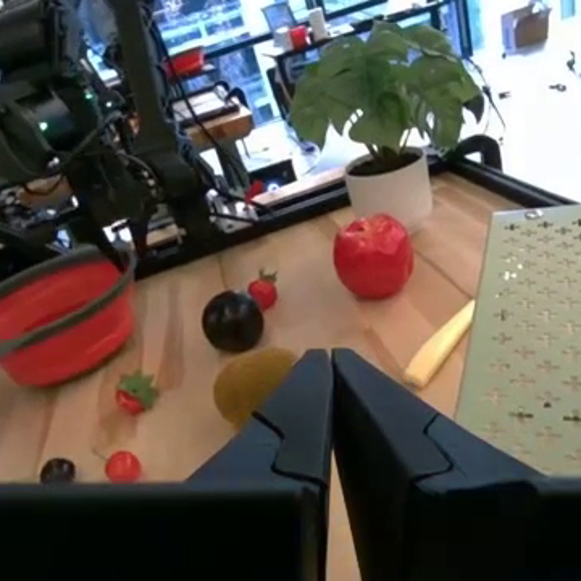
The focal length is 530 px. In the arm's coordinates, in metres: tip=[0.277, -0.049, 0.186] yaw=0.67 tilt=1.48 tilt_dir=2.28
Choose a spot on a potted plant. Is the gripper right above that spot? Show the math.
Potted plant: at (386, 87)
Where the gripper would land: (405, 567)
Offset right in the image ≈ 0.077 m, after correcting for the viewing angle (in raw pixels, the point is left of the landing spot)
Offset up in the image ≈ 0.421 m
Image right, in the arm's axes = (cos(yaw), sin(yaw)) = (cos(0.67), sin(0.67)) = (0.784, 0.621)
Image up, in the arm's axes = (-sin(yaw), cos(yaw)) = (-0.621, 0.784)
Move = offset right × image right + offset up × image up = 0.077 × (0.784, 0.621) + 0.421 × (-0.621, 0.784) = (-0.201, 0.378) m
Goal = tip + move = (0.277, -0.049) + (-0.201, 0.378) = (0.076, 0.329) m
Distance to move = √((-0.201)² + 0.378²) = 0.428 m
Lined up (within 0.02 m)? 0.428 ≥ 0.02, so no
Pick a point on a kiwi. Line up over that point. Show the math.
Kiwi: at (254, 372)
Where the gripper would land: (405, 567)
Offset right in the image ≈ -0.086 m
Offset up in the image ≈ 0.229 m
Image right, in the arm's axes = (cos(yaw), sin(yaw)) = (cos(0.67), sin(0.67)) = (0.784, 0.621)
Image up, in the arm's axes = (-sin(yaw), cos(yaw)) = (-0.621, 0.784)
Move = offset right × image right + offset up × image up = -0.086 × (0.784, 0.621) + 0.229 × (-0.621, 0.784) = (-0.210, 0.126) m
Goal = tip + move = (0.277, -0.049) + (-0.210, 0.126) = (0.067, 0.077) m
Distance to move = √((-0.210)² + 0.126²) = 0.245 m
Lined up before the move (within 0.02 m)? 0.245 ≥ 0.02, so no
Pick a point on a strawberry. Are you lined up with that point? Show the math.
Strawberry: at (136, 392)
Where the gripper would land: (405, 567)
Offset right in the image ≈ -0.201 m
Offset up in the image ≈ 0.269 m
Image right, in the arm's axes = (cos(yaw), sin(yaw)) = (cos(0.67), sin(0.67)) = (0.784, 0.621)
Image up, in the arm's axes = (-sin(yaw), cos(yaw)) = (-0.621, 0.784)
Move = offset right × image right + offset up × image up = -0.201 × (0.784, 0.621) + 0.269 × (-0.621, 0.784) = (-0.325, 0.086) m
Goal = tip + move = (0.277, -0.049) + (-0.325, 0.086) = (-0.048, 0.037) m
Distance to move = √((-0.325)² + 0.086²) = 0.336 m
Lined up (within 0.02 m)? 0.336 ≥ 0.02, so no
